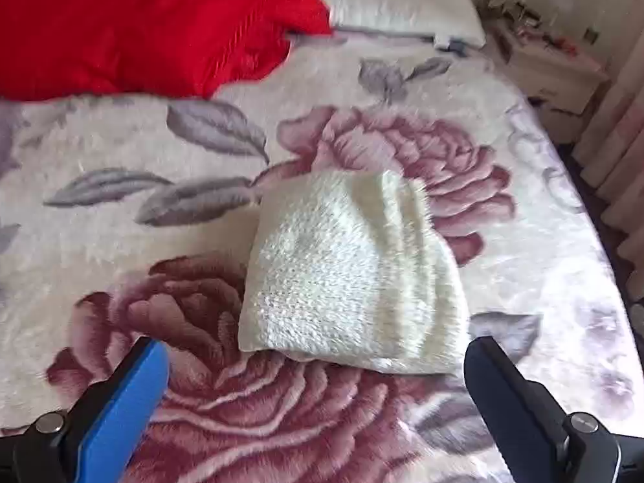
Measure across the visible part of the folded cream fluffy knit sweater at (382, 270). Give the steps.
Physical size ≈ 26.3 cm
Opposite edges: (249, 255), (461, 279)
Apparent size = √((461 - 249)² + (279 - 255)²) = 213 px
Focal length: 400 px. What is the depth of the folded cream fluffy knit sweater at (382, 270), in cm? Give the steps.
Distance from the camera = focal length × physical size / apparent size = 400 × 26.3 / 213 = 49.4 cm
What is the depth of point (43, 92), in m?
0.71
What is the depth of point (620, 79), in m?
1.11
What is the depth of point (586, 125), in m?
1.35
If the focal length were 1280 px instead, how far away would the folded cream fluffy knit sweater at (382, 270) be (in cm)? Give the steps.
Distance from the camera = focal length × physical size / apparent size = 1280 × 26.3 / 213 = 158.0 cm
